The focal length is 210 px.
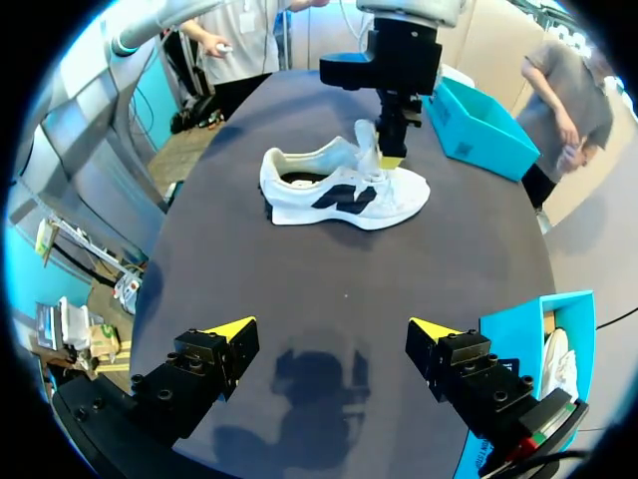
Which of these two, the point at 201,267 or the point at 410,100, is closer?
the point at 410,100

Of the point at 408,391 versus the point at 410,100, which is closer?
the point at 410,100

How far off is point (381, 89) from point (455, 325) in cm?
34.7

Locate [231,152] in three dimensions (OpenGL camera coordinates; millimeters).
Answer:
(-249, 229, -438)

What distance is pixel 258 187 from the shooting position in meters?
0.389

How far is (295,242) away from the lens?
339 millimetres

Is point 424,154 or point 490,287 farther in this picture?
point 424,154

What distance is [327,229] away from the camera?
0.353 metres

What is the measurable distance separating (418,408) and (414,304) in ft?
0.563

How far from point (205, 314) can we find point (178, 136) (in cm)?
257.1

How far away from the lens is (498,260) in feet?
1.112

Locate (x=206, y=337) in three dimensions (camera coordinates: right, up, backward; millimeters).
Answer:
(-54, -39, -71)

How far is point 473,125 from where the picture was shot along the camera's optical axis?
35.6 cm

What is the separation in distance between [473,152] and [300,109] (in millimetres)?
506

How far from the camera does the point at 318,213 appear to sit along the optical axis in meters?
0.334

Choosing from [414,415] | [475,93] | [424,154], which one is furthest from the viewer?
[475,93]

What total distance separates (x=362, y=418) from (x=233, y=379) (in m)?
0.253

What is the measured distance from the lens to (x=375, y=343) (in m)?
0.275

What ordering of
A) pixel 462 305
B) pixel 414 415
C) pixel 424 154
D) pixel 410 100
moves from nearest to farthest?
pixel 410 100
pixel 414 415
pixel 462 305
pixel 424 154

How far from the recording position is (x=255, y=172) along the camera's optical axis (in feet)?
1.336

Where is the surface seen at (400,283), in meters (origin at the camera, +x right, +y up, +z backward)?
(0.106, -0.061, -0.315)

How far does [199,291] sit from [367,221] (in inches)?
12.01

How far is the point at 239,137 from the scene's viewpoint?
46.6 centimetres
